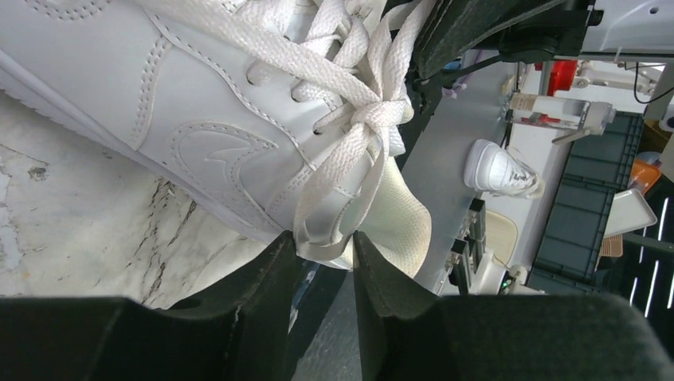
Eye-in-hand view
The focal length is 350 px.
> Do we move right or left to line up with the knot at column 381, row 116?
right
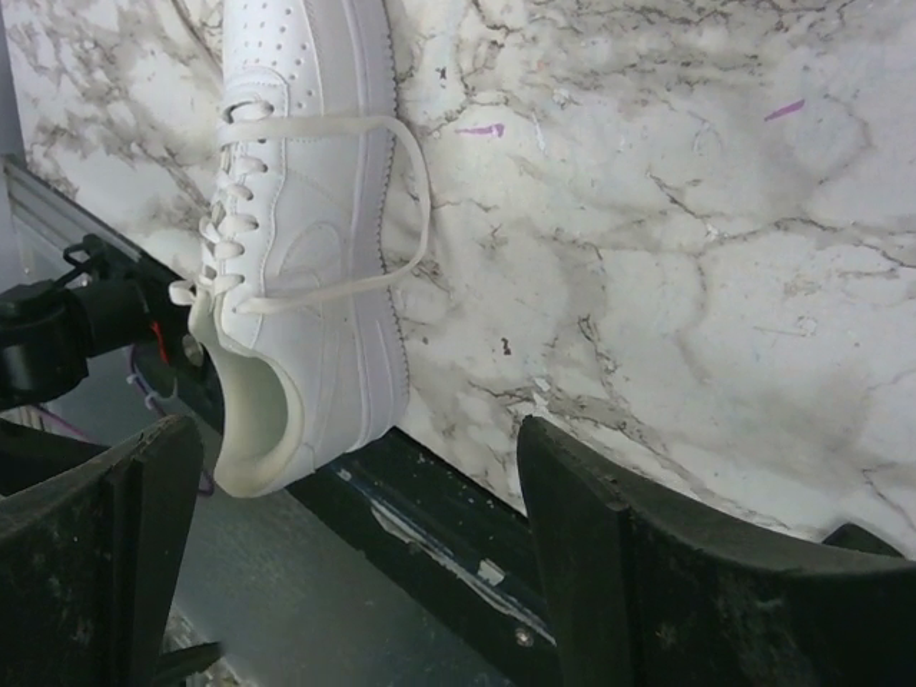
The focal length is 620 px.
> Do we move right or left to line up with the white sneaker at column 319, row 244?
left
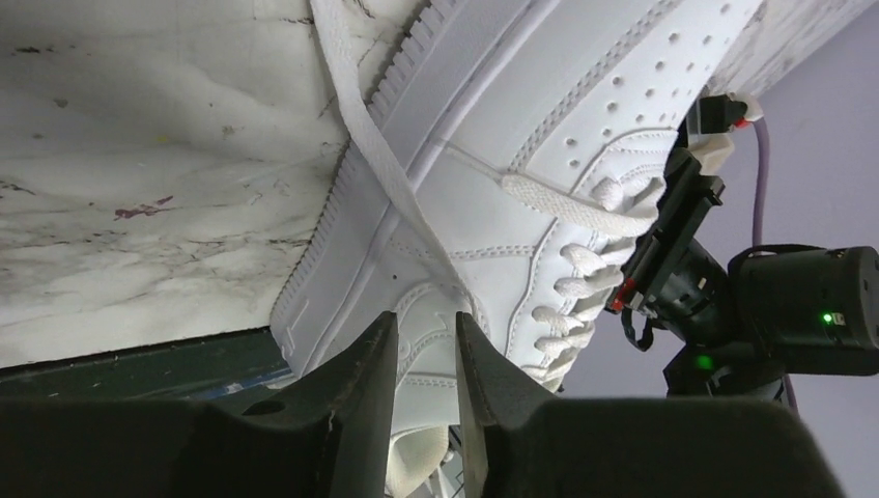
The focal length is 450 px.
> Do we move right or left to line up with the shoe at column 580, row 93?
right
